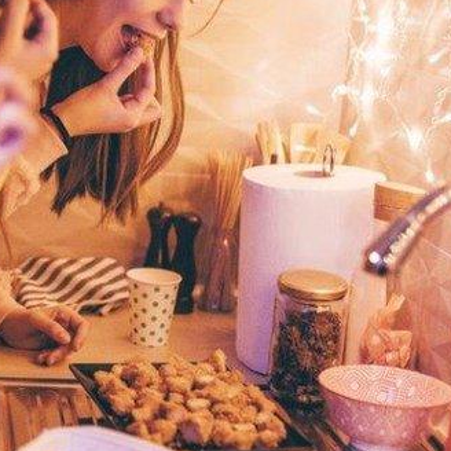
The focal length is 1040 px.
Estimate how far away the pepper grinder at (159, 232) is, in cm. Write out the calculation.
Endpoints: (160, 205), (156, 267)
Actual span ≈ 12.0 cm
Span in the image = sqrt((160 - 156)^2 + (267 - 205)^2) = 62 px
Depth = focal length * actual span / span in the image = 1040 * 12.0 / 62 = 201.3 cm
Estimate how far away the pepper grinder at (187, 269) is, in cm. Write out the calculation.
Endpoints: (187, 212), (183, 314)
Actual span ≈ 19.1 cm
Span in the image = sqrt((187 - 183)^2 + (314 - 212)^2) = 102 px
Depth = focal length * actual span / span in the image = 1040 * 19.1 / 102 = 194.7 cm
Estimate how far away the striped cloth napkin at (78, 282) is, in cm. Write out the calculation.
Endpoints: (12, 286), (129, 286)
Actual span ≈ 21.6 cm
Span in the image = 129 - 12 = 117 px
Depth = focal length * actual span / span in the image = 1040 * 21.6 / 117 = 192.0 cm
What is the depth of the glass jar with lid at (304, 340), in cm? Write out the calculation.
Endpoints: (317, 270), (300, 410)
Actual span ≈ 20.4 cm
Span in the image = sqrt((317 - 300)^2 + (410 - 270)^2) = 141 px
Depth = focal length * actual span / span in the image = 1040 * 20.4 / 141 = 150.5 cm
